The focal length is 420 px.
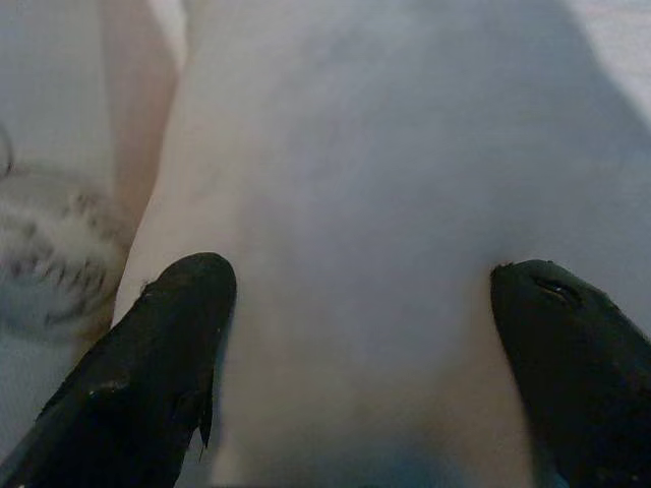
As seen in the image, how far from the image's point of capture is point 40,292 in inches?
5.56

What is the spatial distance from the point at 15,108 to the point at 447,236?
21.1 cm

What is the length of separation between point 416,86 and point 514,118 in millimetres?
31

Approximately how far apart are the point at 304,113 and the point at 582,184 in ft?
0.27

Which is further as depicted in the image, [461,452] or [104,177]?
[104,177]

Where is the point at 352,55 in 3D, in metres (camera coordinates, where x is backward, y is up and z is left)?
(-0.141, 0.065, -0.009)

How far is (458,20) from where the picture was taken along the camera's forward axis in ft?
0.47

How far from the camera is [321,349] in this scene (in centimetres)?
9.3

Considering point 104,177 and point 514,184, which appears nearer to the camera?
point 514,184

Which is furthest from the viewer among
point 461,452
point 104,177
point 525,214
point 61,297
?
point 104,177

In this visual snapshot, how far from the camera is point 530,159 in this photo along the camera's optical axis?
112mm

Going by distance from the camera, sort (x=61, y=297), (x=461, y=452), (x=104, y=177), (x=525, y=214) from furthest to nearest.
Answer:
(x=104, y=177), (x=61, y=297), (x=525, y=214), (x=461, y=452)

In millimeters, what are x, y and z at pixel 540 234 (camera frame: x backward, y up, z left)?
(-104, 3, -53)

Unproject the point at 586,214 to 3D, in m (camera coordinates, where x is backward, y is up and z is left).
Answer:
(-0.107, 0.008, -0.067)

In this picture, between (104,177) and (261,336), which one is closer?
(261,336)

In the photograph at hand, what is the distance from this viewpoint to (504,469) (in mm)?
80

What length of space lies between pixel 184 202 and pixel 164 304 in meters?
0.06

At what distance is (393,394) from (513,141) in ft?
0.25

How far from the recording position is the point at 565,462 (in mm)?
69

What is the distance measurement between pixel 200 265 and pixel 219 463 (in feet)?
0.14

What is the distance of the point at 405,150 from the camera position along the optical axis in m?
0.11

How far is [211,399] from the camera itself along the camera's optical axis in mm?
90

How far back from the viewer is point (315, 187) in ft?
0.37
